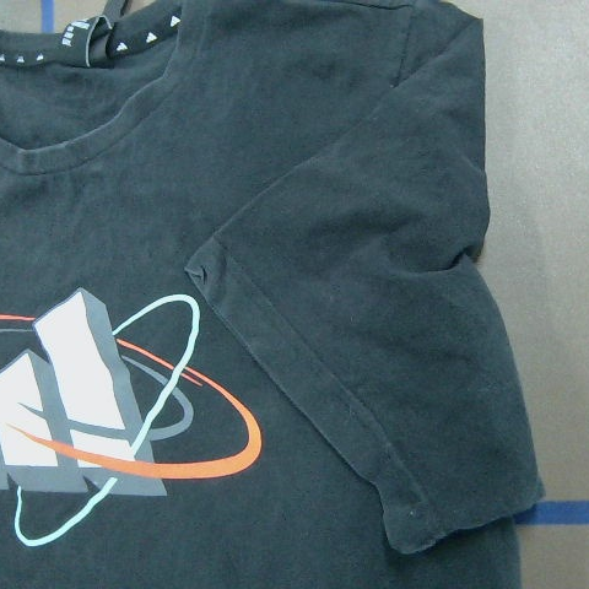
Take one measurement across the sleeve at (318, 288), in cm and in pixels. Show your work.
Physical size ≈ 14.0 cm
Endpoints: (208, 303), (475, 268)
Size in the image = √((475 − 208)² + (303 − 268)²) = 269 px
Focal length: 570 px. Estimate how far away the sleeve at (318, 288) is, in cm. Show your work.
Distance = focal length × physical size ÷ size in the image = 570 × 14.0 ÷ 269 = 29.7 cm
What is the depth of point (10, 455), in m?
0.327
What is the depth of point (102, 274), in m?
0.330
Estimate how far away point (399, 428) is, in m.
0.253
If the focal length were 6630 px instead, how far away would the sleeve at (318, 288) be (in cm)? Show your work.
Distance = focal length × physical size ÷ size in the image = 6630 × 14.0 ÷ 269 = 345.1 cm
